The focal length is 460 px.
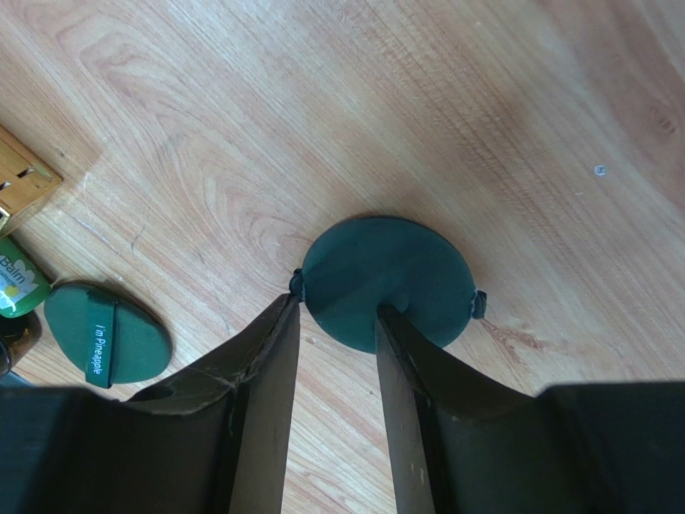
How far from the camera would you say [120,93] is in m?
0.123

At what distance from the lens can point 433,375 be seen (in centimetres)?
8.5

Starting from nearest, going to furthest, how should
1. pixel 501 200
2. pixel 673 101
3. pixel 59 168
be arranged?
1. pixel 673 101
2. pixel 501 200
3. pixel 59 168

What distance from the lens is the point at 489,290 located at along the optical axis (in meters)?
0.138

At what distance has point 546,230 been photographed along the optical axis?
122 mm

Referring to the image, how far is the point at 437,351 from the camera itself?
9.8cm

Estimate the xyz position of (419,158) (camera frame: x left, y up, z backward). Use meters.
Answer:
(-0.020, 0.025, -0.117)

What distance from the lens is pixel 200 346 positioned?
7.09 inches

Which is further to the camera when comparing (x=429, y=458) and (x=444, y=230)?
(x=444, y=230)

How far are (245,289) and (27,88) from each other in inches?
3.36

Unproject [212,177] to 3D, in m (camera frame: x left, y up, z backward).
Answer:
(0.037, 0.023, -0.133)

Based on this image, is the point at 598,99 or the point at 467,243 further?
the point at 467,243

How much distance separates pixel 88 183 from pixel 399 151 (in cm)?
9.8

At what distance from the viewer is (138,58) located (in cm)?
11.6

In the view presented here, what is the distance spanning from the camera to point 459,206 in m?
0.123

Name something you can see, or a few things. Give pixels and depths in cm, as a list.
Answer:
- dark green round compact (395, 268): 13.2 cm
- desk (556, 128): 10.7 cm

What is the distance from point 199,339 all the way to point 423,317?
0.090 metres

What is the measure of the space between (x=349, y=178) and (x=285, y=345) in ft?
0.156
